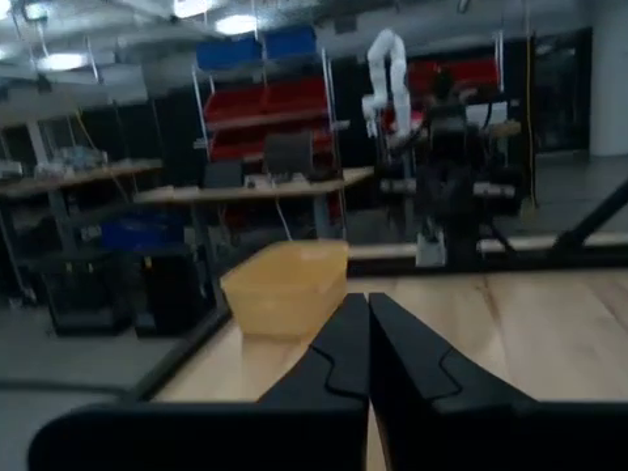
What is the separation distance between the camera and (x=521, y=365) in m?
0.441

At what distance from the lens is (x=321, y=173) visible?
300.9 centimetres

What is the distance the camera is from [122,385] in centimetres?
210.7

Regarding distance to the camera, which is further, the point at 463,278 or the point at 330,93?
the point at 330,93

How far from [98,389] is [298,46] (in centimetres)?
294.5

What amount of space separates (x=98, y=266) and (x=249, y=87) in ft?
6.545

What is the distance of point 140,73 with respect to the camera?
4317 mm

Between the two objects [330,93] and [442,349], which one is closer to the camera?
[442,349]

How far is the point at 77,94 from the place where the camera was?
14.492 ft

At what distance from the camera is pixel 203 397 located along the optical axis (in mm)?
470

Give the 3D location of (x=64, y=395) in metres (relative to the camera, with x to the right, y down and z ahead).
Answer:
(-1.221, 0.787, 2.083)

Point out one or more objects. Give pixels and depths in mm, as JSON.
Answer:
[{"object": "yellow tray", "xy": [285, 288], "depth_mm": 582}]

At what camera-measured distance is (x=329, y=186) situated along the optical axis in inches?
102.76

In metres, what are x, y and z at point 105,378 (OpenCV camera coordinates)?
(-1.072, 0.738, 2.186)

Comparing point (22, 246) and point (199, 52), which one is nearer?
point (22, 246)

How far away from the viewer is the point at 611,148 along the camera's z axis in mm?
4557

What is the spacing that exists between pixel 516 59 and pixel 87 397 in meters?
4.533

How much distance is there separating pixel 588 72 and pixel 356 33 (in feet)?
8.258
